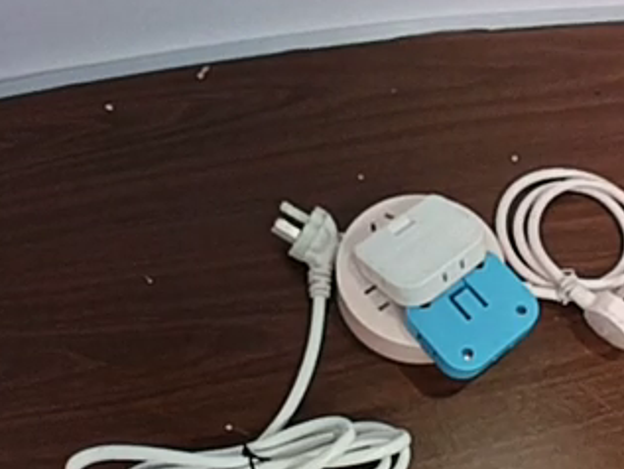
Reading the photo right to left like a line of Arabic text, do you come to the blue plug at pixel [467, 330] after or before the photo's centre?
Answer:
Before
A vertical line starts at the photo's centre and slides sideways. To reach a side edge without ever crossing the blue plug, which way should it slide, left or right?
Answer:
Left
